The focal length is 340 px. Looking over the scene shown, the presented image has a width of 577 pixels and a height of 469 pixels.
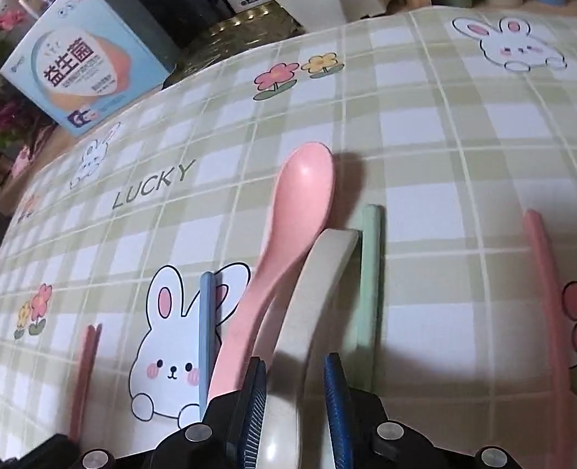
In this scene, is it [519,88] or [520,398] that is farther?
[519,88]

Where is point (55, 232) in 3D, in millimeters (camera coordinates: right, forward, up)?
(-265, 322, 13)

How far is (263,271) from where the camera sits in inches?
5.97

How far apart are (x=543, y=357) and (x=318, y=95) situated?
0.214 meters

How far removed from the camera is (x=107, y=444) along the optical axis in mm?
153

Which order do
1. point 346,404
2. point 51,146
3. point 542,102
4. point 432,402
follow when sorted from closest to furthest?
point 346,404, point 432,402, point 542,102, point 51,146

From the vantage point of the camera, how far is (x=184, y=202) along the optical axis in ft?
0.751

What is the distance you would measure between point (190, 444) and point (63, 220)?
35.2 cm

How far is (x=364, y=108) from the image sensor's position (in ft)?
0.678

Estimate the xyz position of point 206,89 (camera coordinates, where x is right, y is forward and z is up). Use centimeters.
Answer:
(-8.3, 32.0, 15.1)

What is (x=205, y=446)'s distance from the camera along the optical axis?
67mm

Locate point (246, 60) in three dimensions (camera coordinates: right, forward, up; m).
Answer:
(-0.043, 0.318, 0.182)

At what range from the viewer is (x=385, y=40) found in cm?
24.7

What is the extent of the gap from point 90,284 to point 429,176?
0.249 metres

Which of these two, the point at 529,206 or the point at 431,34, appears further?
the point at 431,34

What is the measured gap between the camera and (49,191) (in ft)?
1.347

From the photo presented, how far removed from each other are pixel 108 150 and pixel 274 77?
8.58 inches

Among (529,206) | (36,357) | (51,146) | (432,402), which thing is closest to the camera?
(432,402)

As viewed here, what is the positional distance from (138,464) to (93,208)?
0.291 meters

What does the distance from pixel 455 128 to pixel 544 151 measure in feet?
0.173

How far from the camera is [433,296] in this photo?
12.9 cm

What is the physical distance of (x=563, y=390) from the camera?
0.086 m

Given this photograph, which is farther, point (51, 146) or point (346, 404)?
point (51, 146)
